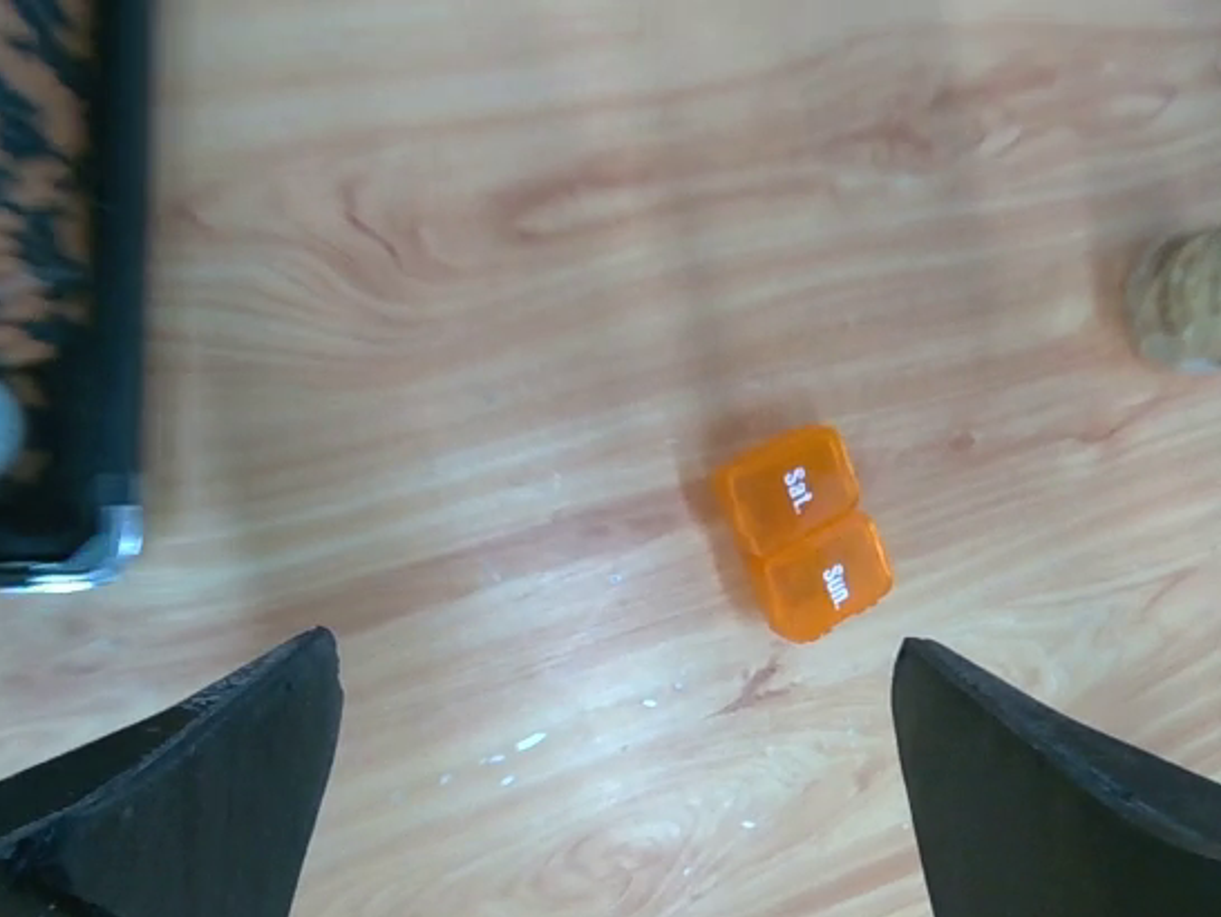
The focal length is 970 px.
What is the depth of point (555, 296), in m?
0.28
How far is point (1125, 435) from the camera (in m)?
0.36
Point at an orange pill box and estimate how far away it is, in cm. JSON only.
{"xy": [788, 481], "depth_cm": 28.3}
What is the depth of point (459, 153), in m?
0.27
